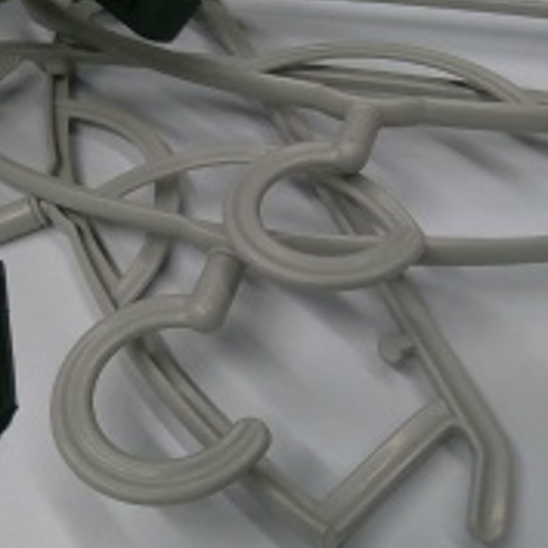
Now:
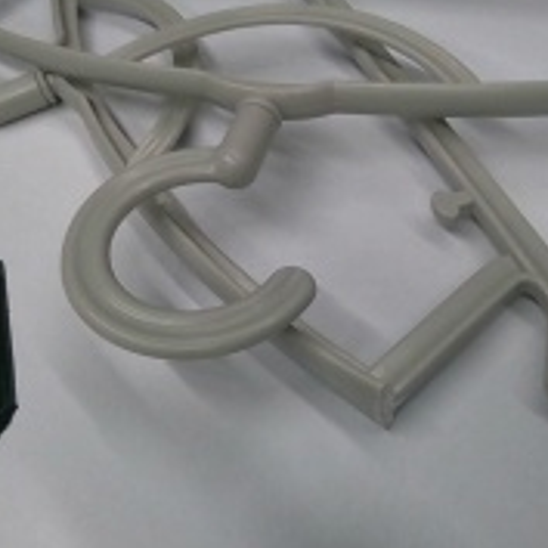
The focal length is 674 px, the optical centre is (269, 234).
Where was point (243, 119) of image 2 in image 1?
[212, 267]
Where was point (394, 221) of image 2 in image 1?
[347, 357]
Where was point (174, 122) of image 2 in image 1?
[155, 253]
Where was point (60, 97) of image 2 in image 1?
[51, 220]
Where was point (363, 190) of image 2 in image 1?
[321, 325]
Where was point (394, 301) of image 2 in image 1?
[343, 437]
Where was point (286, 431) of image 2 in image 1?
out of view
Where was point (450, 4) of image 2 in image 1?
[407, 137]
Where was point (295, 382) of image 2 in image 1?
[254, 513]
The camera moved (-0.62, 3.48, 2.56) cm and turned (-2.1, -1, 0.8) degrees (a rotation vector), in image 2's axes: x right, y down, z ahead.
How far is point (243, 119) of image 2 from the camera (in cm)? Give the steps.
Match in image 1: (212, 267)
Lens distortion: small
With the camera's turn undone = (212, 267) rotated by (2.1, 1, -0.8) degrees = (224, 243)
Parallax in y = 243 - 119 = 124 px
Pixels from centre = 243 - 234 = 9 px
Depth = (focal length * move down - pixels from centre * move ahead) / parallax = (674 * 3.48 - 9 * 2.56) / 124 = (2345.52 - 23.04) / 124 = 2322.48 / 124 = 18.7 cm
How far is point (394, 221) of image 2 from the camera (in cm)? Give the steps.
Match in image 1: (347, 357)
Lens distortion: small
With the camera's turn undone = (347, 357) rotated by (2.1, 1, -0.8) degrees = (360, 331)
Parallax in y = 331 - 221 = 110 px
Pixels from centre = 331 - 234 = 97 px
Depth = (focal length * move down - pixels from centre * move ahead) / parallax = (674 * 3.48 - 97 * 2.56) / 110 = (2345.52 - 248.32) / 110 = 2097.2 / 110 = 19.1 cm
